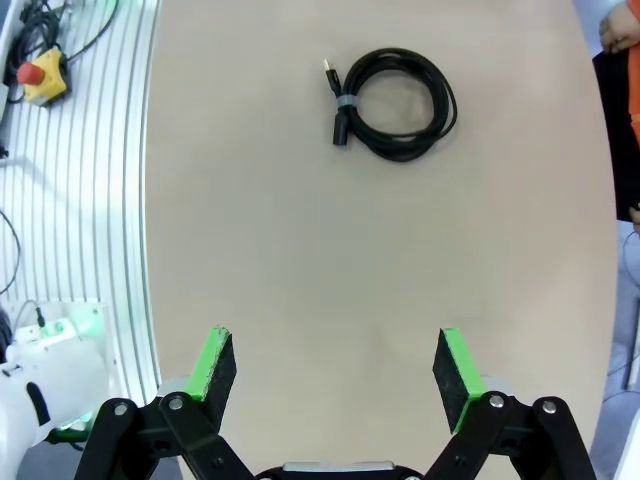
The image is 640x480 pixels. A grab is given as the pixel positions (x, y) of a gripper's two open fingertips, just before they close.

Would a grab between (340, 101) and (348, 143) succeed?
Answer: No

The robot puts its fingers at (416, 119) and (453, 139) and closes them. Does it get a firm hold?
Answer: Yes

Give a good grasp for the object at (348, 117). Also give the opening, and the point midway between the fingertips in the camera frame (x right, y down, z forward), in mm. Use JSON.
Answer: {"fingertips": [[323, 65], [370, 91]], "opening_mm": 60, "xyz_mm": [27, -182, 363]}

